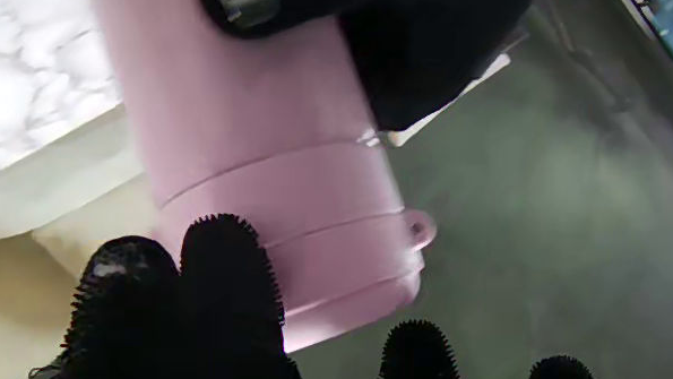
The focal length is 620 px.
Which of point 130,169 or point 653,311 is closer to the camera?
point 130,169

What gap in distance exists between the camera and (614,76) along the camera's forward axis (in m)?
1.173

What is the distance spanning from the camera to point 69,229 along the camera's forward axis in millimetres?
645

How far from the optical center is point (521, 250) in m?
0.906

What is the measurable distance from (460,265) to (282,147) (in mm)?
731

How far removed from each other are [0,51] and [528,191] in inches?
30.70

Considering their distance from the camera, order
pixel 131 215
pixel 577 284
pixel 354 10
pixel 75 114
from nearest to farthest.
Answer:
pixel 354 10, pixel 75 114, pixel 131 215, pixel 577 284

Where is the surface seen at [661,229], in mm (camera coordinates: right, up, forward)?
(602, -72, 1068)

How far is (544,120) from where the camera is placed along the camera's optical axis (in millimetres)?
1042

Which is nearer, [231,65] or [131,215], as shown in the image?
[231,65]

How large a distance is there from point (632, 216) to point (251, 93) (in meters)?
1.053

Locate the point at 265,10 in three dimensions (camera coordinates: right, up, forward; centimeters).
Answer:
(-1.5, 3.9, 14.3)

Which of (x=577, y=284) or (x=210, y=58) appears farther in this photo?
(x=577, y=284)

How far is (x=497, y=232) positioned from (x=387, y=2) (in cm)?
77.7

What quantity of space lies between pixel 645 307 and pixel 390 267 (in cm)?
95.9

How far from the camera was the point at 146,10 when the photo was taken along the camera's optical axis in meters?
0.161

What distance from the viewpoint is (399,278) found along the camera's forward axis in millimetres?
159

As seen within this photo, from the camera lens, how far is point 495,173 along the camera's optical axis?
0.950 m

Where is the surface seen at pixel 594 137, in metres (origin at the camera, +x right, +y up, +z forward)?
(0.473, 0.096, 1.083)

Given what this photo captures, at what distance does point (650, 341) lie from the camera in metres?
0.928

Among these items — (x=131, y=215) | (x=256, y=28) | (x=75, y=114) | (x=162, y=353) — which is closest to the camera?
(x=162, y=353)

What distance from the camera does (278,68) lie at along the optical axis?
15.6 centimetres
